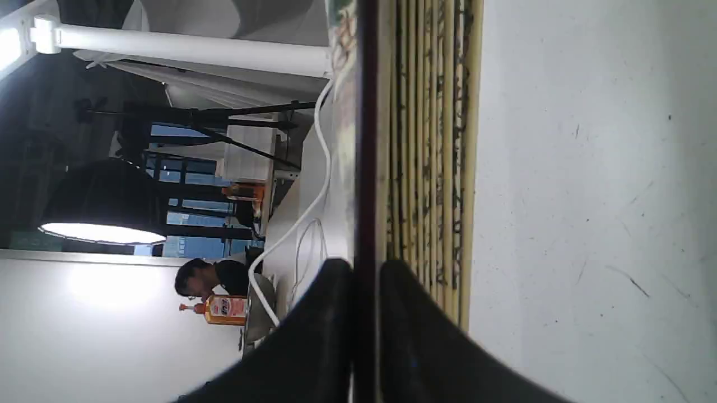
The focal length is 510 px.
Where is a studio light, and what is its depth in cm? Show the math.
Location: (100, 232)
Edges: (101, 243), (107, 158)
Span in pixels = √((107 − 101)² + (243 − 158)²) = 85 px
Real span ≈ 58.9 cm
Distance = focal length × real span / span in pixels = 510 × 58.9 / 85 = 353.4 cm
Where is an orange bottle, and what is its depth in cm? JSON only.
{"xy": [224, 309], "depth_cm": 177.9}
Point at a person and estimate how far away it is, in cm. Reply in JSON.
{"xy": [195, 277], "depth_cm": 304.3}
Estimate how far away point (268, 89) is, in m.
2.668
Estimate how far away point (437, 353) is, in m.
0.075
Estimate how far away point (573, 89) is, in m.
0.213
